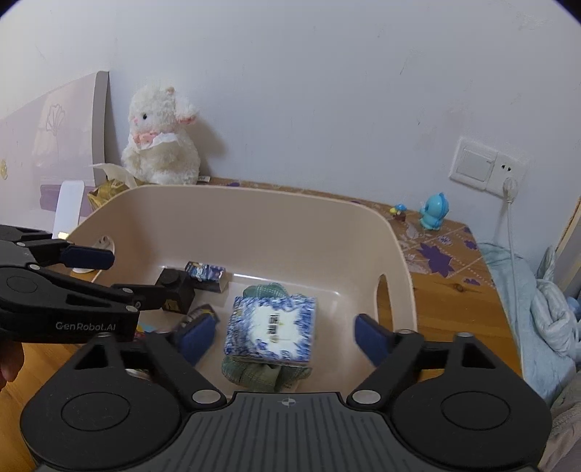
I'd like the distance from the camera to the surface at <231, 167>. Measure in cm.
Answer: Estimated at 54.8 cm.
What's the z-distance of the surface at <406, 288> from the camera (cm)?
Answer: About 17.7 cm from the camera.
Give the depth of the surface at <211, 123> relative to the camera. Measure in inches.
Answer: 19.5 in or so.
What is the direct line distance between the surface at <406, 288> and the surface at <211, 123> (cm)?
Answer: They're about 49.3 cm apart.
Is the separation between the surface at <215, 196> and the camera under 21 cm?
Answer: no
